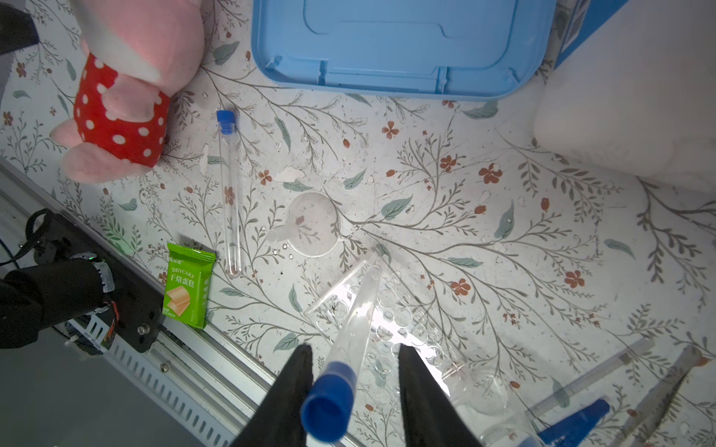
Suppose a sheet of paper hides the photo's left half. Would most of the green packet at (x=187, y=289) be hidden?
[A] no
[B] yes
Answer:
B
Does dragging the green packet at (x=187, y=289) leftward take it away from the middle of the image?
[A] no
[B] yes
Answer:
B
